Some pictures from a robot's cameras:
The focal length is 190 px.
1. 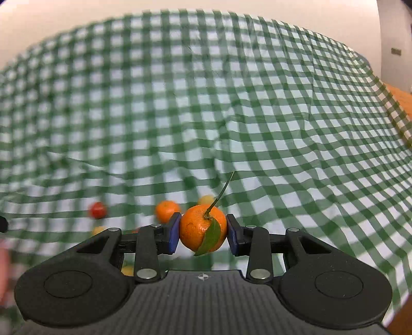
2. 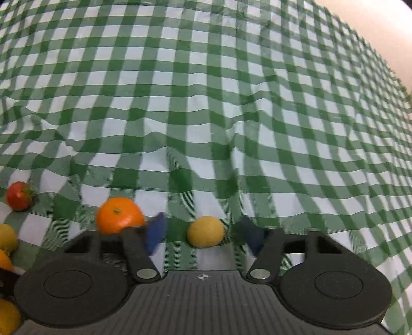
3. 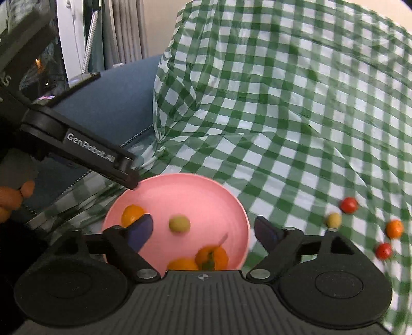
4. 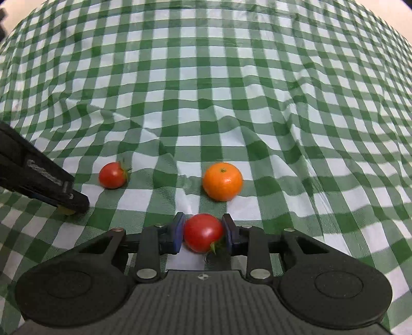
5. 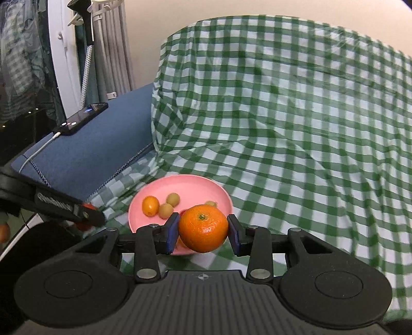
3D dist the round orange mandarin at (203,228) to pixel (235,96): 22.5 inches.
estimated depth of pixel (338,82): 18.8 inches.
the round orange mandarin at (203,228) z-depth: 4.6 inches.
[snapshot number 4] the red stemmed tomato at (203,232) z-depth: 4.7 inches.
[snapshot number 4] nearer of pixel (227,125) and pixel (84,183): Pixel (84,183).
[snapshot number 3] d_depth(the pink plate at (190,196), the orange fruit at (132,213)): 2.1 inches.
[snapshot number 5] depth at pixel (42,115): 51.7 inches.
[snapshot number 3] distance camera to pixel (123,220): 9.6 inches.
